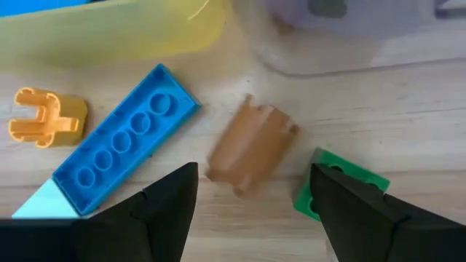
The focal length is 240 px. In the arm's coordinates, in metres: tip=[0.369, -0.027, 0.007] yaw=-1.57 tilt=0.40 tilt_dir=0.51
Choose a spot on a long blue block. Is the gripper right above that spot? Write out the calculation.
Long blue block: pixel (124, 142)
Where the gripper would land: (255, 172)
Gap right in the image ~ -0.074 m
Gap up in the image ~ 0.013 m
Image right, in the arm's axes = (cos(yaw), sin(yaw)) = (cos(-1.57), sin(-1.57)) = (0.001, -1.000)
Image up, in the arm's axes = (-sin(yaw), cos(yaw)) = (1.000, 0.001)
Move = gap right * image right + gap up * image up = -0.074 * (0.001, -1.000) + 0.013 * (1.000, 0.001) = (0.013, 0.074) m
New position = tip + move = (0.369, -0.027) + (0.013, 0.074) = (0.382, 0.047) m
Length of the move = sqrt(0.013**2 + 0.074**2) = 0.075 m
Lined up (within 0.02 m)? 0.075 >= 0.02, so no
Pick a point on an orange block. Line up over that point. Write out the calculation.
Orange block: pixel (255, 142)
Where the gripper would land: (255, 172)
Gap right in the image ~ 0.001 m
Gap up in the image ~ 0.015 m
Image right, in the arm's axes = (cos(yaw), sin(yaw)) = (cos(-1.57), sin(-1.57)) = (0.001, -1.000)
Image up, in the arm's axes = (-sin(yaw), cos(yaw)) = (1.000, 0.001)
Move = gap right * image right + gap up * image up = 0.001 * (0.001, -1.000) + 0.015 * (1.000, 0.001) = (0.015, -0.001) m
New position = tip + move = (0.369, -0.027) + (0.015, -0.001) = (0.384, -0.028) m
Length of the move = sqrt(0.015**2 + (-0.001)**2) = 0.015 m
Lined up before the move (within 0.02 m)? 0.015 < 0.02, so yes
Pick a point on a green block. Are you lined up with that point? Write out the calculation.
Green block: pixel (355, 170)
Where the gripper would land: (255, 172)
Gap right in the image ~ 0.043 m
Gap up in the image ~ 0.003 m
Image right, in the arm's axes = (cos(yaw), sin(yaw)) = (cos(-1.57), sin(-1.57)) = (0.001, -1.000)
Image up, in the arm's axes = (-sin(yaw), cos(yaw)) = (1.000, 0.001)
Move = gap right * image right + gap up * image up = 0.043 * (0.001, -1.000) + 0.003 * (1.000, 0.001) = (0.003, -0.043) m
New position = tip + move = (0.369, -0.027) + (0.003, -0.043) = (0.372, -0.070) m
Length of the move = sqrt(0.003**2 + (-0.043)**2) = 0.043 m
Lined up (within 0.02 m)? 0.043 >= 0.02, so no
